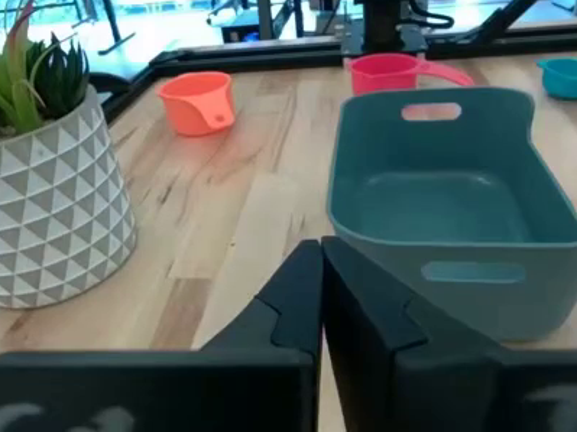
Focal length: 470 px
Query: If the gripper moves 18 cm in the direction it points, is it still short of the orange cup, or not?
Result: Yes.
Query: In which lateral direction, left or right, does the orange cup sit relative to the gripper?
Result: left
